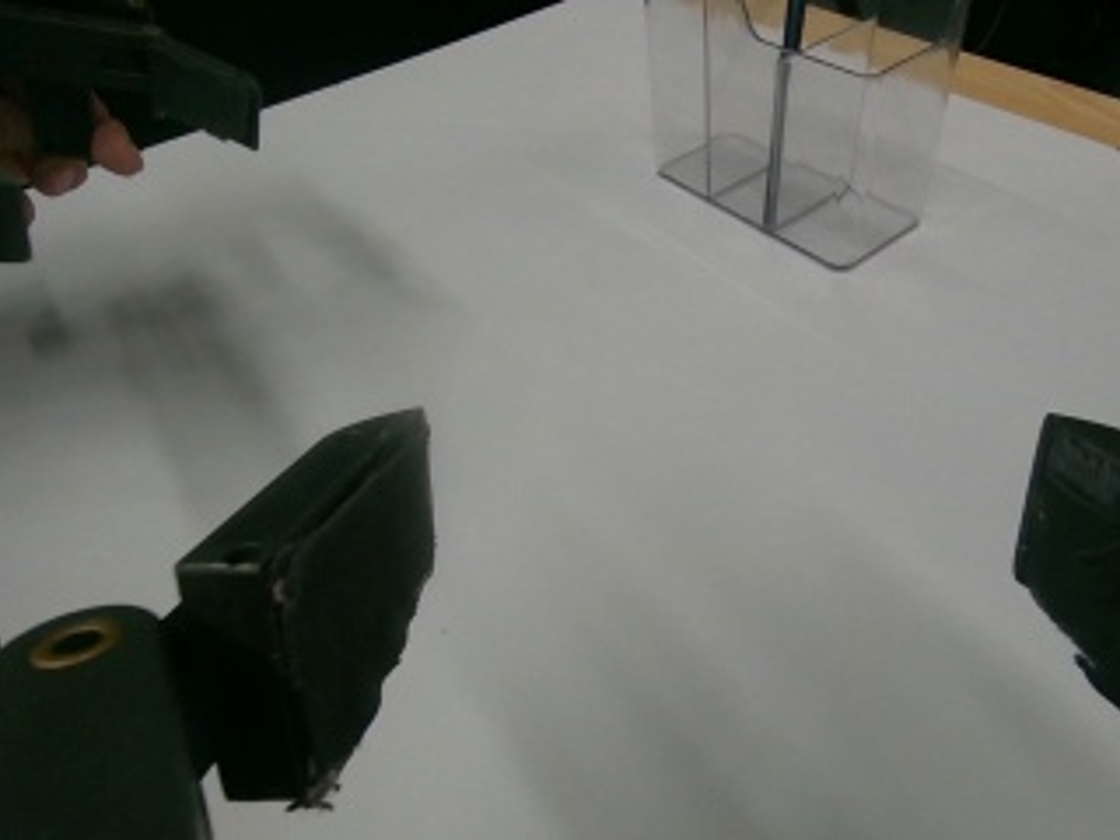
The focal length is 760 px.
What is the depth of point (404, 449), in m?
0.083
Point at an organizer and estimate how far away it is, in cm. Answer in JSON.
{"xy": [817, 113], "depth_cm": 29.0}
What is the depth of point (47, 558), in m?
0.257
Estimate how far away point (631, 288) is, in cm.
33.1
